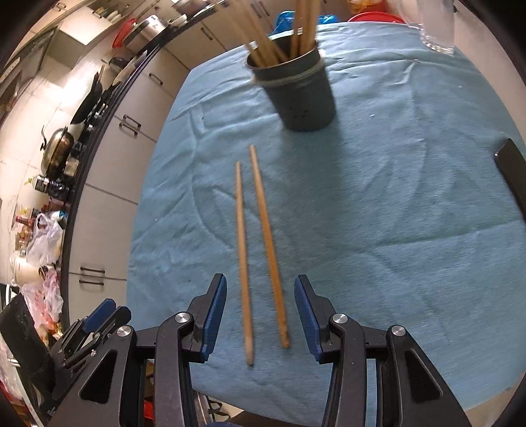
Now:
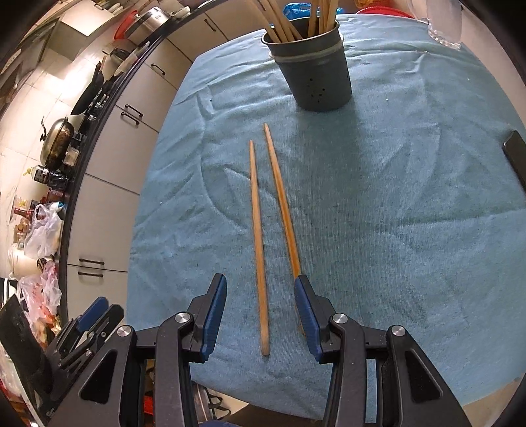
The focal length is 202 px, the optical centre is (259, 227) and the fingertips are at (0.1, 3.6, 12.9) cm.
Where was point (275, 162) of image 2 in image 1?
[259, 185]
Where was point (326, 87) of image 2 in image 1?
[309, 108]
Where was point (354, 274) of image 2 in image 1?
[332, 294]
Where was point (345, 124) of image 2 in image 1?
[328, 144]
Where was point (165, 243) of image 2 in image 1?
[160, 258]
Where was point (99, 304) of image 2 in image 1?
[106, 305]
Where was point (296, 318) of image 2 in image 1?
[278, 331]
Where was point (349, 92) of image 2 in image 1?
[333, 111]
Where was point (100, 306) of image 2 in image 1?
[107, 308]
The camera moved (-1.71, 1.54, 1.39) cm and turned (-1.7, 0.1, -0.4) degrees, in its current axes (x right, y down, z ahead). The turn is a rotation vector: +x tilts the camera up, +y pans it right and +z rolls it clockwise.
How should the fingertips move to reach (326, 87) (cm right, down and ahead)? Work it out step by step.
In image 1: (309, 108)
Lens distortion: too large to triangulate
Estimated depth ≈ 16.5 cm
Right of the camera ≈ 7.0 cm
Down from the camera ≈ -14.5 cm
Offset = (right, down, depth) - fingertips = (7.0, -14.5, 16.5) - (0.1, 3.6, 12.9) = (6.9, -18.1, 3.6) cm
Between the fingers? no
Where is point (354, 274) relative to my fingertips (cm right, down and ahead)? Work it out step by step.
In image 1: (332, 294)
Lens distortion: too large to triangulate
Estimated depth ≈ 15.7 cm
Right of the camera ≈ 8.2 cm
Down from the camera ≈ 4.1 cm
Offset = (right, down, depth) - fingertips = (8.2, 4.1, 15.7) - (0.1, 3.6, 12.9) = (8.1, 0.5, 2.8) cm
Between the fingers? no
